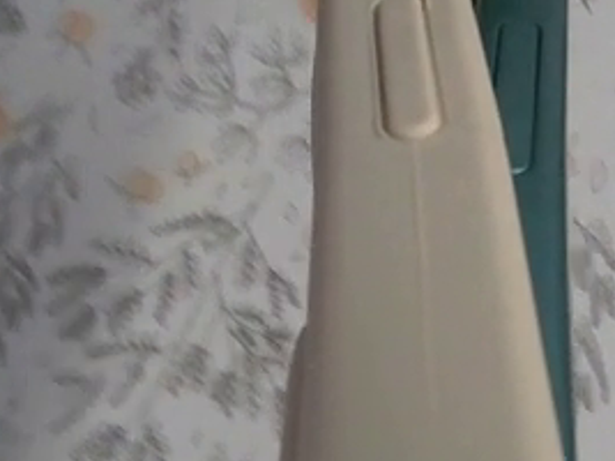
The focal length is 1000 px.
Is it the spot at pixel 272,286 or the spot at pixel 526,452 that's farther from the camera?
The spot at pixel 272,286 is the more distant one.
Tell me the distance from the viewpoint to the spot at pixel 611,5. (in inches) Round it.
I'd estimate 14 inches.
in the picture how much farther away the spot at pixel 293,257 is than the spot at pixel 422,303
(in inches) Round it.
Approximately 12 inches.
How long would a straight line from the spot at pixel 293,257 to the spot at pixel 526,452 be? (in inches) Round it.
About 12 inches, straight-line.
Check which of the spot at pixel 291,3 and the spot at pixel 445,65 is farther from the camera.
The spot at pixel 291,3 sits farther back.
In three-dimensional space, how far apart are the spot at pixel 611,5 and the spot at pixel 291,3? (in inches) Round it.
The distance is about 5 inches.
